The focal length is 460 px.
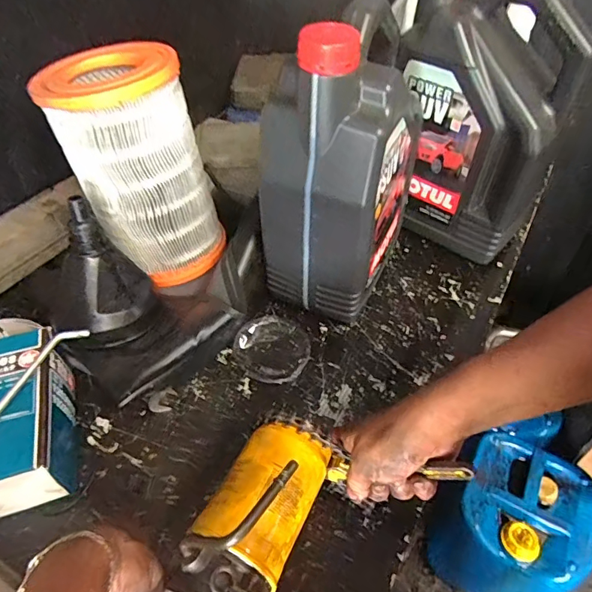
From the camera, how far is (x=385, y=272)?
683 millimetres

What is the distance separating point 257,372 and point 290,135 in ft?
0.936

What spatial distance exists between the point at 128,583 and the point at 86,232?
350 mm

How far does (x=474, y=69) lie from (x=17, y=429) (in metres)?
0.625

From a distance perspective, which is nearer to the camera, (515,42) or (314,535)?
(314,535)

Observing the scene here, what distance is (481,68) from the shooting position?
53.0cm

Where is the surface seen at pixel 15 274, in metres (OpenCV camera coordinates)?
(-0.374, -0.028, 0.612)

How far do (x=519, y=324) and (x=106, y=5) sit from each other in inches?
51.49

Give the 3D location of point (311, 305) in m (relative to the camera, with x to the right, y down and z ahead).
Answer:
(0.021, 0.013, 0.621)

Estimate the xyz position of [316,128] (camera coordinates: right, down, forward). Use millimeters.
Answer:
(19, -157, 431)

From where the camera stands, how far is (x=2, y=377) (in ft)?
1.575

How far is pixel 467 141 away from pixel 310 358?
1.124 ft

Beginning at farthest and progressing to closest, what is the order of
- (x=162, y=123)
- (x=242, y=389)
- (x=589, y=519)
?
(x=589, y=519), (x=242, y=389), (x=162, y=123)

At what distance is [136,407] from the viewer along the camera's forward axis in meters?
0.545

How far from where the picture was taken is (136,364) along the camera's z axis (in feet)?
1.690

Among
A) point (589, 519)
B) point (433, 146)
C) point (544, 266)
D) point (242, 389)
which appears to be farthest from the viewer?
point (544, 266)

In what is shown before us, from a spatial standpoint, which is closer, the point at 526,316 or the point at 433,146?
the point at 433,146

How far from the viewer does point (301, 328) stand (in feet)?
2.028

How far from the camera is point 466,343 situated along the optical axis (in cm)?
59.9

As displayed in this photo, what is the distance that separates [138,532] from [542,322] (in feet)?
1.364

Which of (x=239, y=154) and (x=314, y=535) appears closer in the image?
(x=314, y=535)

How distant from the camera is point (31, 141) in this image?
667 millimetres

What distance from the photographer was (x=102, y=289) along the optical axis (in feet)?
1.726
